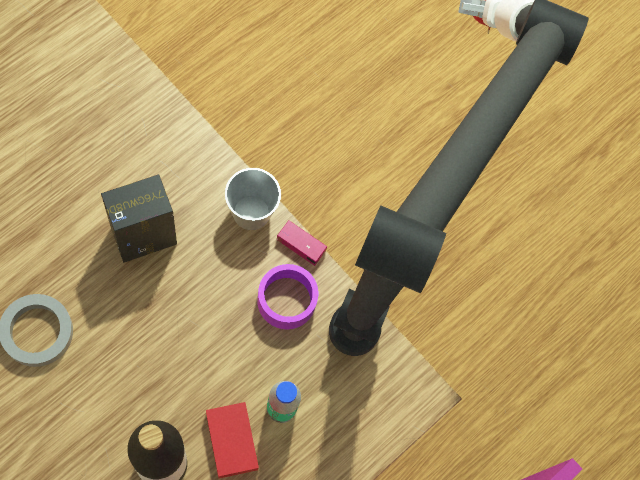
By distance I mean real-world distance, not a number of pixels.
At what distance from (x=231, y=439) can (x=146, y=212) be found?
1.195 ft

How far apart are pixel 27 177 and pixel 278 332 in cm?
48.0

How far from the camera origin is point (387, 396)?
5.851ft

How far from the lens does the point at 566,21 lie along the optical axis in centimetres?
133.8

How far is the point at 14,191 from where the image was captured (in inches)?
72.24

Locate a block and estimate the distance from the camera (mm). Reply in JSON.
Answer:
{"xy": [232, 440], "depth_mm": 1711}

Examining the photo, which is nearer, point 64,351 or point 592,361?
point 64,351

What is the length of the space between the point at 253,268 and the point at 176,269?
123mm

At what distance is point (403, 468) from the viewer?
2598mm

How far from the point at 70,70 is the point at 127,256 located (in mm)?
351

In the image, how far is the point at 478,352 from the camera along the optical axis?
8.844 ft

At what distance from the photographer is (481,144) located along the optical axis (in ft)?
3.810

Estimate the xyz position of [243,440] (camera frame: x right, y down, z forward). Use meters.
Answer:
(-0.115, 0.302, 1.712)

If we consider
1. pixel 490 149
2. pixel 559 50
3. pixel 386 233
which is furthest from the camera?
pixel 559 50

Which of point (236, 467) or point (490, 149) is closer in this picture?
point (490, 149)

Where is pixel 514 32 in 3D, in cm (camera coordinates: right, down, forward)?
(24.5, -26.2, 143.3)

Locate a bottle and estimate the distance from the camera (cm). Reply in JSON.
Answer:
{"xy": [157, 451], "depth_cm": 147.5}

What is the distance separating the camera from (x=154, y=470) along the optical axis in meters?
1.523

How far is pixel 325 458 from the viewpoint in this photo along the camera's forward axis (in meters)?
1.746
